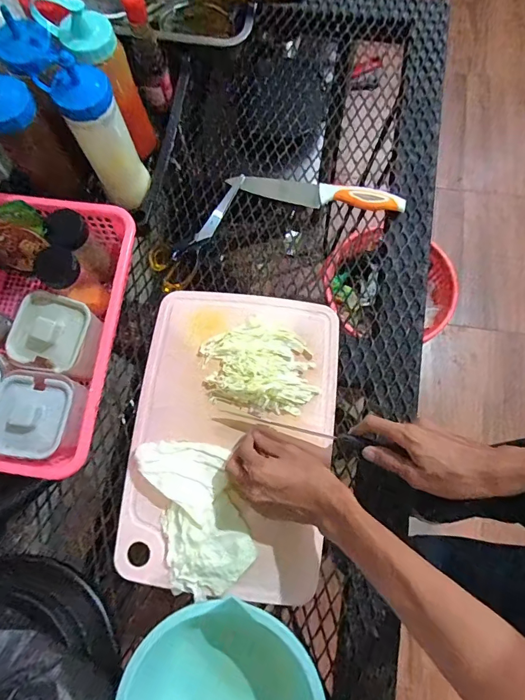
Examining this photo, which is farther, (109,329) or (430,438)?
(109,329)

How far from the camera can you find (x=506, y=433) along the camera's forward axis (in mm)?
1205

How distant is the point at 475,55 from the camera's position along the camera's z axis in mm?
1534

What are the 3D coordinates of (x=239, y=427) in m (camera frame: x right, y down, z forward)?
(-0.028, 0.095, 0.508)

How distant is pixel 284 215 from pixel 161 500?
16.13 inches

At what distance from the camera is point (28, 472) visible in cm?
43.4

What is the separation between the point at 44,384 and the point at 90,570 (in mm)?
224

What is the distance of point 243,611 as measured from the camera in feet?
1.31

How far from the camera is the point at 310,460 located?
44.8cm

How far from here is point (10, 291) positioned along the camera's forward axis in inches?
22.03

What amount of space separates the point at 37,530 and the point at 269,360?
0.35 m

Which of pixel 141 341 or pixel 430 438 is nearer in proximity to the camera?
pixel 430 438

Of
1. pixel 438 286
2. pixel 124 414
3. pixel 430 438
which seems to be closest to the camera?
pixel 430 438

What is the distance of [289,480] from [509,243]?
1453 millimetres

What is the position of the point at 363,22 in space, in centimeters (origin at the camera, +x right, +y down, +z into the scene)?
(16.0, -52.1, 66.6)

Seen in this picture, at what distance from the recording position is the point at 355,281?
0.56m

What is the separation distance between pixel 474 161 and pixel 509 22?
577mm

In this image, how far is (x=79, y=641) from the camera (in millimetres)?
408

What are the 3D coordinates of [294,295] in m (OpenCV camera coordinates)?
(0.043, -0.074, 0.562)

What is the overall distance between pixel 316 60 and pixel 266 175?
0.21 meters

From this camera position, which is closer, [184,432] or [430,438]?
[430,438]

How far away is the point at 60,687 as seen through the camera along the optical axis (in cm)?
35.3

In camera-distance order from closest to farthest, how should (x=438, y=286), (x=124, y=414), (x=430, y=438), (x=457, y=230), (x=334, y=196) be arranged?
(x=430, y=438) < (x=124, y=414) < (x=334, y=196) < (x=438, y=286) < (x=457, y=230)
